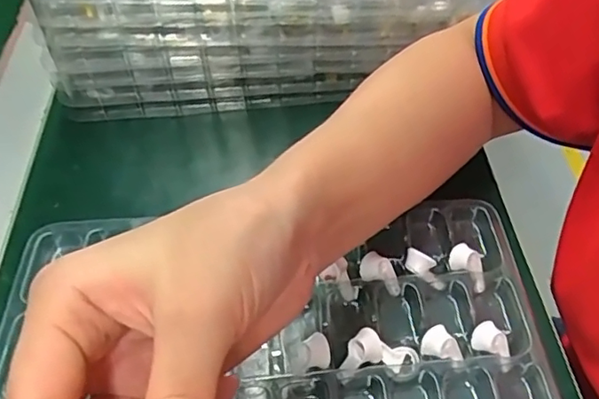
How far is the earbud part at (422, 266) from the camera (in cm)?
30.4
